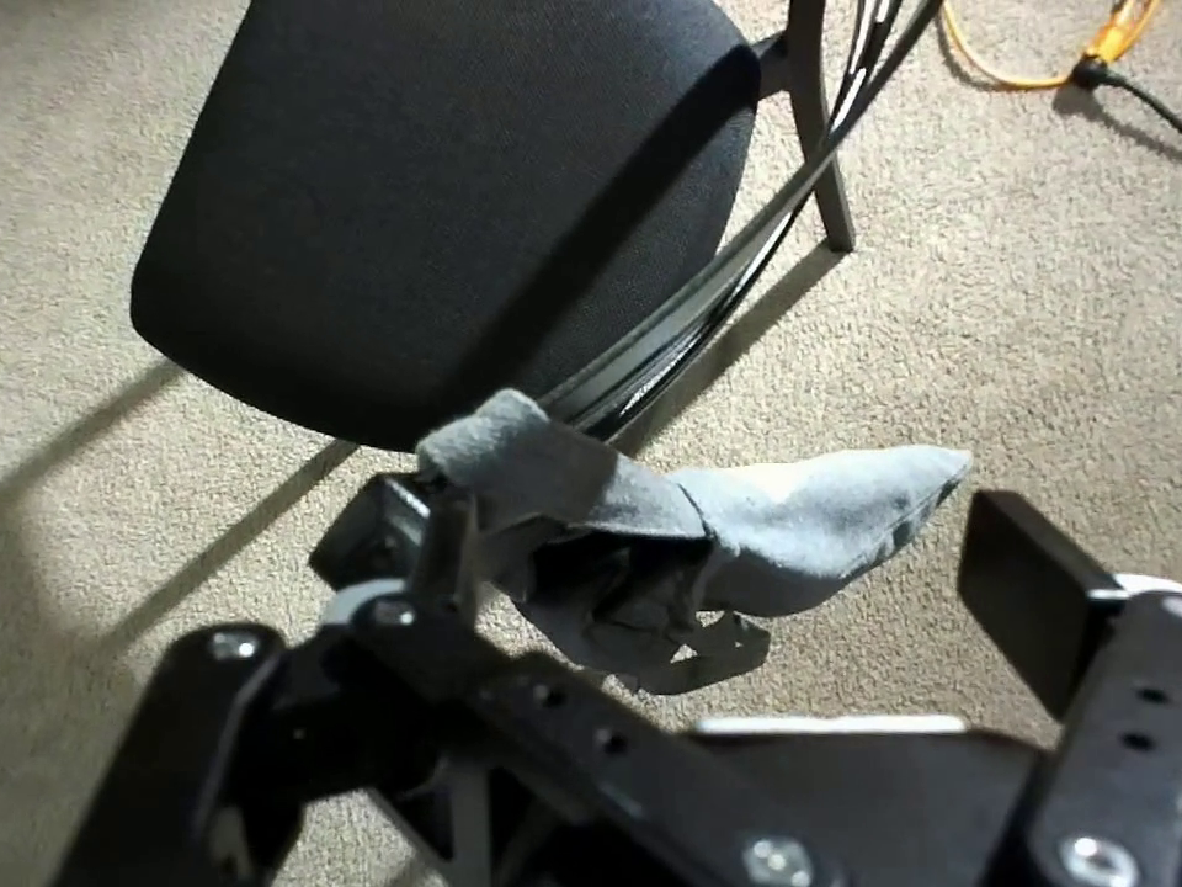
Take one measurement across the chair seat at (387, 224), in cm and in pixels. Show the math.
True size: about 43.3 cm
Edge pixels: (154, 224), (725, 224)
Size in pixels = 725 - 154 = 571 px
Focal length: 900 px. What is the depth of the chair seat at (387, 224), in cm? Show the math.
Distance from the camera = focal length * true size / size in pixels = 900 * 43.3 / 571 = 68.2 cm
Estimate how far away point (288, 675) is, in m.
0.110
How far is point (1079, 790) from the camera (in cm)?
7.7
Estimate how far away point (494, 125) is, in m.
0.652
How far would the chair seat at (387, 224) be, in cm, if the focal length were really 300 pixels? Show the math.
Distance from the camera = focal length * true size / size in pixels = 300 * 43.3 / 571 = 22.7 cm
